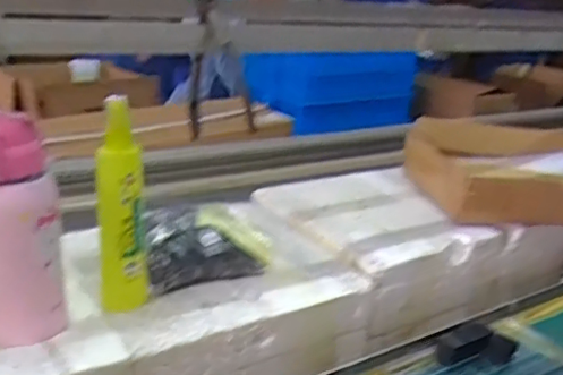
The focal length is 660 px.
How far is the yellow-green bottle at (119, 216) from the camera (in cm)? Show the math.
Edges: (117, 95), (126, 311)
True size ≈ 21.1 cm
Apparent size = √((126 − 117)² + (311 − 95)²) = 216 px
Distance from the camera = focal length × true size ÷ apparent size = 660 × 21.1 ÷ 216 = 64.5 cm
